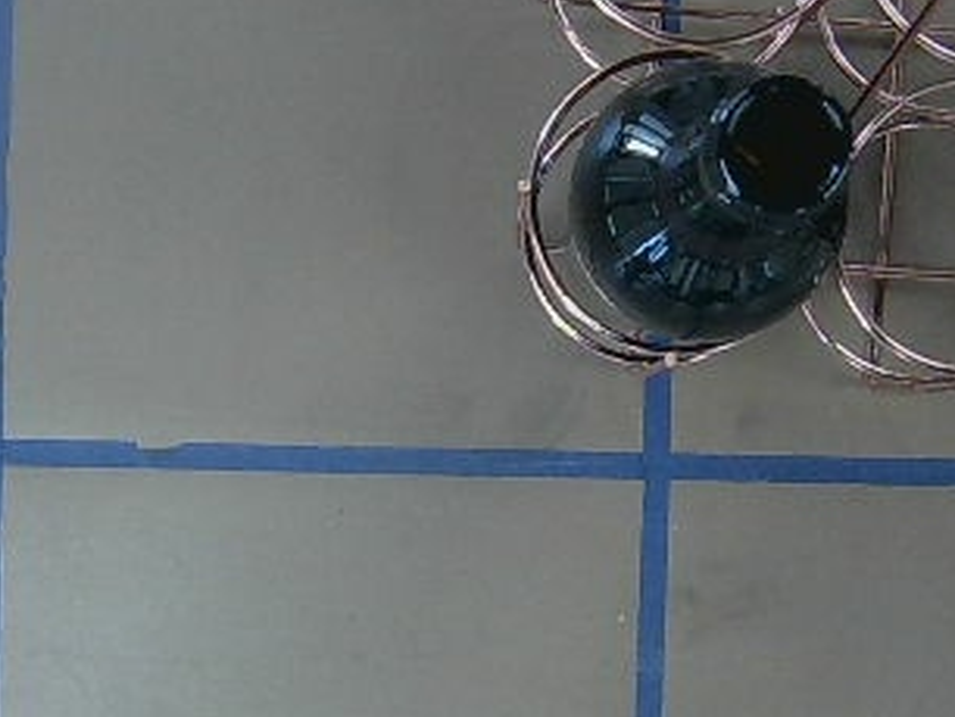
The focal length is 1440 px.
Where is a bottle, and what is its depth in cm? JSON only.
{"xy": [713, 169], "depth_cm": 27.5}
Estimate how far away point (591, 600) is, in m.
0.529
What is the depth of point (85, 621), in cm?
53.1
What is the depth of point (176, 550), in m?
0.530
